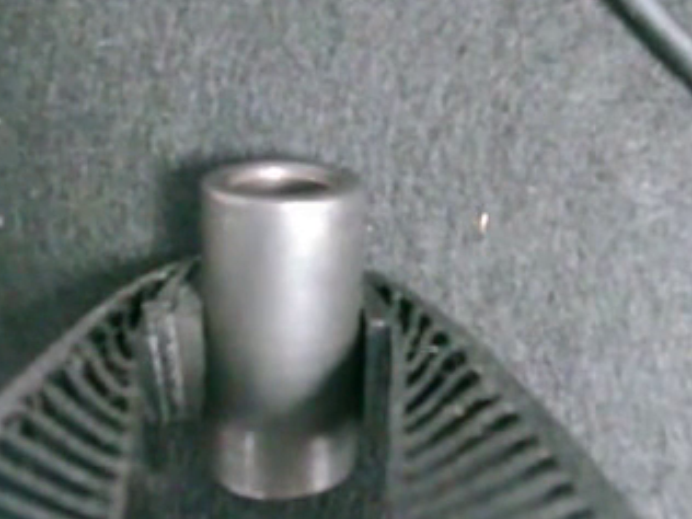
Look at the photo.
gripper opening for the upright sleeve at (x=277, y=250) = 1.8cm
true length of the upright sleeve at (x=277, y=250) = 3.9cm
